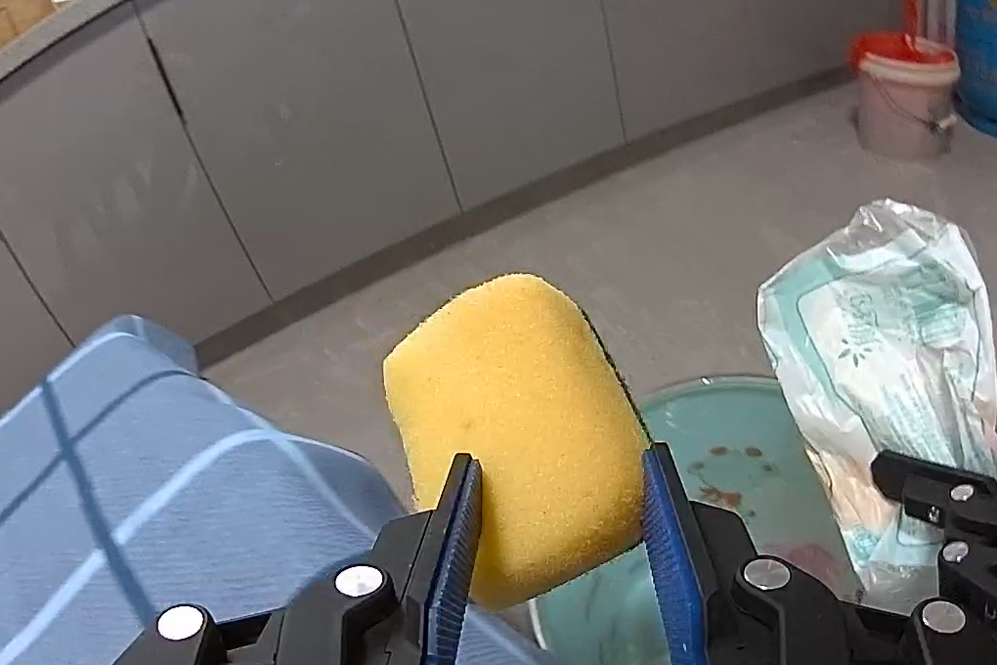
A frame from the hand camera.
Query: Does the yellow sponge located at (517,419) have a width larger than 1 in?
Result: Yep
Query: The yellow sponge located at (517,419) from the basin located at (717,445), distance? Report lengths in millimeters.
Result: 280 mm
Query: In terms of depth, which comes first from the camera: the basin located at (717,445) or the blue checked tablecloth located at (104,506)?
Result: The blue checked tablecloth
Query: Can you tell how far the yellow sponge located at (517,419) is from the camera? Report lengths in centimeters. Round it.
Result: 12 cm
